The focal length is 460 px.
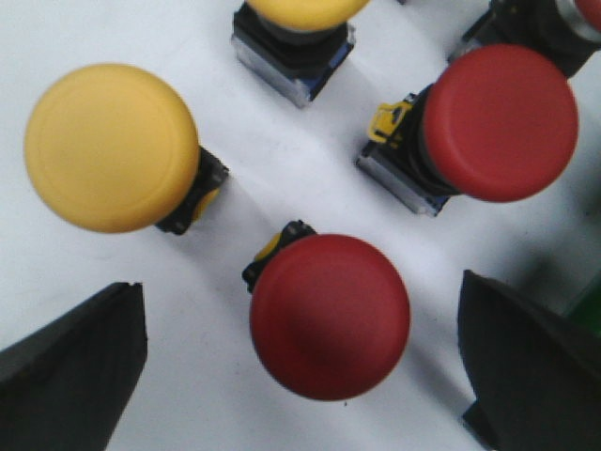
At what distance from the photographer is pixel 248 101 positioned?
7.18 inches

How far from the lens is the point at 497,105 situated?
0.367ft

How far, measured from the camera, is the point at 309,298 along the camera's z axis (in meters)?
0.108

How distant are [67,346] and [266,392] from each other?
0.119m

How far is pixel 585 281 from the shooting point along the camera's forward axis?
19.1 cm

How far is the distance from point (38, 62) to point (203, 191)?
0.092 m

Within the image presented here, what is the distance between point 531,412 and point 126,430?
15.0 cm

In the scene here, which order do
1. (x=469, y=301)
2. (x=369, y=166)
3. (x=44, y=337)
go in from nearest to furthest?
(x=44, y=337)
(x=469, y=301)
(x=369, y=166)

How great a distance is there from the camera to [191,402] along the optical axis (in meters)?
0.176

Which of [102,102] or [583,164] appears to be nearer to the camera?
[102,102]

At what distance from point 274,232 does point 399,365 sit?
7.3 centimetres

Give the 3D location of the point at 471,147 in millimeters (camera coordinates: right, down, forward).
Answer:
(41, -14, 111)

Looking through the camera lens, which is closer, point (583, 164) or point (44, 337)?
point (44, 337)

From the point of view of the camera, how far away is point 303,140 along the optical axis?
18.4cm

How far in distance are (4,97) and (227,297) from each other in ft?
0.371

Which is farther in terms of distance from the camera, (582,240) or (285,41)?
(582,240)

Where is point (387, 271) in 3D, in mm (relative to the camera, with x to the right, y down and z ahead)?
(21, 16, 111)

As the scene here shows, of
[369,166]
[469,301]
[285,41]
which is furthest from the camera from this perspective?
[369,166]

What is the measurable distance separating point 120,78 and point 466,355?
0.325ft

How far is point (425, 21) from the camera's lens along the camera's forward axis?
19.0 centimetres

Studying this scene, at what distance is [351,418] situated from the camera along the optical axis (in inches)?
7.16

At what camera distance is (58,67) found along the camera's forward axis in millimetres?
177

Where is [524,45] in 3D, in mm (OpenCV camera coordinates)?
(73, -52, 152)
